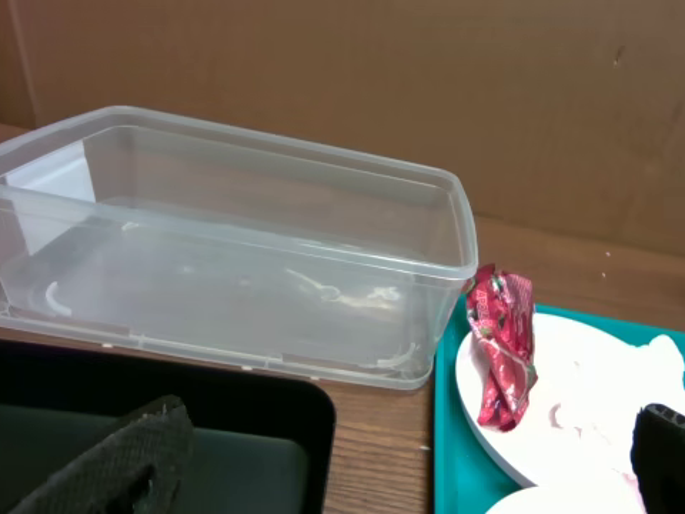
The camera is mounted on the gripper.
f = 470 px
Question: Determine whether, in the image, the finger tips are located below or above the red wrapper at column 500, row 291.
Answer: below

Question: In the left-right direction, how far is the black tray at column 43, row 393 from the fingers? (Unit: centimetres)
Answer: left by 20.2 cm

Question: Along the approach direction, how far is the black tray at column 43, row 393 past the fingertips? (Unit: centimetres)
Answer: ~12.1 cm

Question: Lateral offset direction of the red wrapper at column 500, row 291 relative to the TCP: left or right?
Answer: right

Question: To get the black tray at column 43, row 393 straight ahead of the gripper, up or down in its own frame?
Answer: down

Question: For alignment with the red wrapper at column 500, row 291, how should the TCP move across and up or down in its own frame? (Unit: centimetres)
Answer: right by 6.8 cm and down by 11.3 cm

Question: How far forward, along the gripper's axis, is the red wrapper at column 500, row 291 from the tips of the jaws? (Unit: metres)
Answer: ~0.246 m

